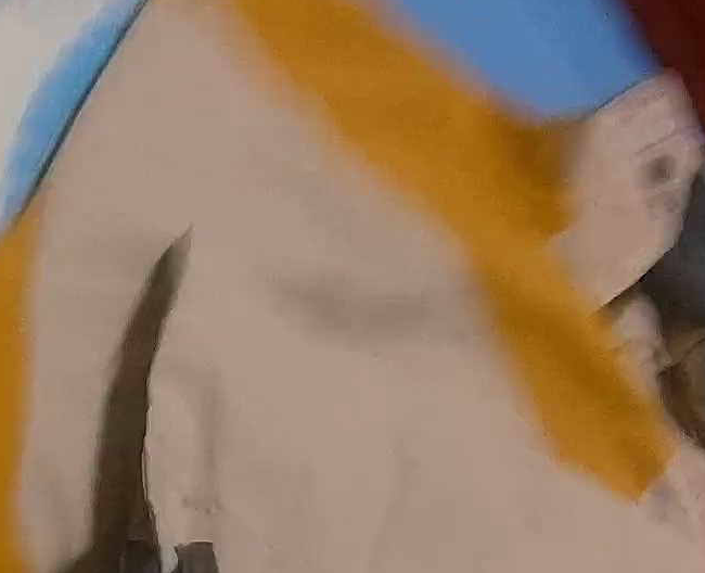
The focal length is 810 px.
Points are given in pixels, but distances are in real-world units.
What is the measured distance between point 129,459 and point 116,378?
21 millimetres

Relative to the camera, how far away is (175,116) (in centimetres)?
22.8

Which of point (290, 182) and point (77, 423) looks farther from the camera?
point (290, 182)

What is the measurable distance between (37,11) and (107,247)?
0.319 ft

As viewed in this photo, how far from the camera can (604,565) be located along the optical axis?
0.965 feet

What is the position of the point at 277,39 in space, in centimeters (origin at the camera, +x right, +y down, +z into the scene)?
(-2.2, -8.1, 25.6)

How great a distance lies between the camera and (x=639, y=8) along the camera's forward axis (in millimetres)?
627

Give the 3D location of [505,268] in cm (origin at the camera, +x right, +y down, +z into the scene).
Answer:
(5.5, -0.7, 28.6)

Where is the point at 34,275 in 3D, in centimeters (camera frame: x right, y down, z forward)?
(-8.0, -0.4, 19.2)

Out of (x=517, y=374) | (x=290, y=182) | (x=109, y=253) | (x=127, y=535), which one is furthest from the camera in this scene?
(x=517, y=374)

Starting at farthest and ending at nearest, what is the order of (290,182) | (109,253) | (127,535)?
(290,182) > (109,253) > (127,535)

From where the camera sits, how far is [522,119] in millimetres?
359

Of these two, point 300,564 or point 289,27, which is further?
point 289,27

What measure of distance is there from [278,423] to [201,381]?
0.024 meters

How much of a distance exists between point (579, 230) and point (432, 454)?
0.140 m

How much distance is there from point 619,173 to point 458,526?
0.619 ft

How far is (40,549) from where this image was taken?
162mm

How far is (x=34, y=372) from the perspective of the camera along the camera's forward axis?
0.181 metres

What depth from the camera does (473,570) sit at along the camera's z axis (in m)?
0.240

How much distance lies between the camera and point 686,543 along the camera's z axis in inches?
13.59

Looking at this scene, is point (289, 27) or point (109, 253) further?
point (289, 27)

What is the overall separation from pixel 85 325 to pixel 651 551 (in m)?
0.259

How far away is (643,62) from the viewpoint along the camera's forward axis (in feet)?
2.053
